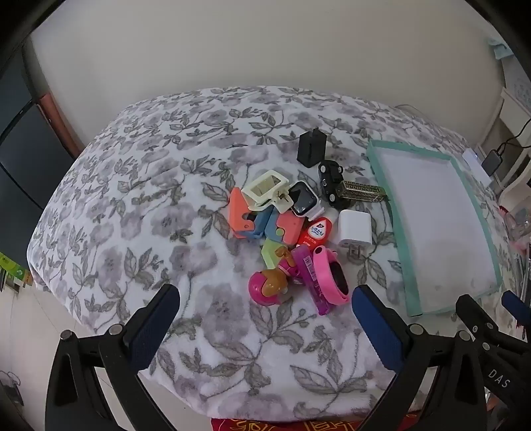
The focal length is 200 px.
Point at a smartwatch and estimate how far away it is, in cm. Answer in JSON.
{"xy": [304, 199], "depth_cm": 23.8}
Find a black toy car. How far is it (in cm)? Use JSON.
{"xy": [330, 181], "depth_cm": 26.5}
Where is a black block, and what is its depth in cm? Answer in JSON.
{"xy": [312, 148], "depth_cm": 28.4}
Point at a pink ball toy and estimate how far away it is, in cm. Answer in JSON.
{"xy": [267, 287], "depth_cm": 19.1}
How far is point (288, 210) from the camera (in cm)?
25.3
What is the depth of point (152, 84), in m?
0.54
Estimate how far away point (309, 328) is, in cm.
20.2
